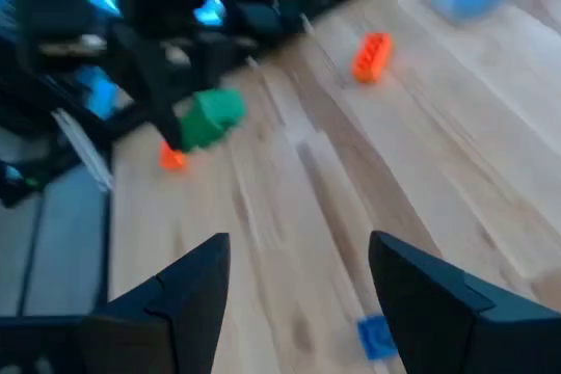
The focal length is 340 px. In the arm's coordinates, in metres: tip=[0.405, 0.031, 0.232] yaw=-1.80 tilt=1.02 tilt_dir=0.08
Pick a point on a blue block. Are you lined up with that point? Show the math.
Blue block: pixel (374, 334)
Where the gripper would land, going straight down: (408, 348)
Offset right in the image ≈ -0.023 m
Offset up in the image ≈ 0.009 m
Image right, in the arm's axes = (cos(yaw), sin(yaw)) = (cos(-1.80), sin(-1.80)) = (-0.227, -0.974)
Image up, in the arm's axes = (-sin(yaw), cos(yaw)) = (0.974, -0.227)
Move = offset right * image right + offset up * image up = -0.023 * (-0.227, -0.974) + 0.009 * (0.974, -0.227) = (0.014, 0.020) m
Target = tip + move = (0.405, 0.031) + (0.014, 0.020) = (0.419, 0.051) m
Distance to move = sqrt(0.014^2 + 0.020^2) = 0.024 m
Lined up (within 0.02 m)? 0.024 >= 0.02, so no
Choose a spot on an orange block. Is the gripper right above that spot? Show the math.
Orange block: pixel (372, 57)
Where the gripper would land, going straight down: (408, 348)
Offset right in the image ≈ 0.031 m (measured parallel to the ground, though from here the point appears left of the landing spot)
Offset up in the image ≈ 0.340 m
Image right, in the arm's axes = (cos(yaw), sin(yaw)) = (cos(-1.80), sin(-1.80)) = (-0.227, -0.974)
Image up, in the arm's axes = (-sin(yaw), cos(yaw)) = (0.974, -0.227)
Move = offset right * image right + offset up * image up = 0.031 * (-0.227, -0.974) + 0.340 * (0.974, -0.227) = (0.324, -0.107) m
Target = tip + move = (0.405, 0.031) + (0.324, -0.107) = (0.729, -0.076) m
Distance to move = sqrt(0.324^2 + (-0.107)^2) = 0.341 m
Lined up (within 0.02 m)? 0.341 >= 0.02, so no
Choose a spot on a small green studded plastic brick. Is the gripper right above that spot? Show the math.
Small green studded plastic brick: pixel (217, 110)
Where the gripper would land, going straight down: (408, 348)
Offset right in the image ≈ -0.073 m
Offset up in the image ≈ 0.129 m
Image right, in the arm's axes = (cos(yaw), sin(yaw)) = (cos(-1.80), sin(-1.80)) = (-0.227, -0.974)
Image up, in the arm's axes = (-sin(yaw), cos(yaw)) = (0.974, -0.227)
Move = offset right * image right + offset up * image up = -0.073 * (-0.227, -0.974) + 0.129 * (0.974, -0.227) = (0.142, 0.042) m
Target = tip + move = (0.405, 0.031) + (0.142, 0.042) = (0.547, 0.073) m
Distance to move = sqrt(0.142^2 + 0.042^2) = 0.148 m
Lined up (within 0.02 m)? 0.148 >= 0.02, so no
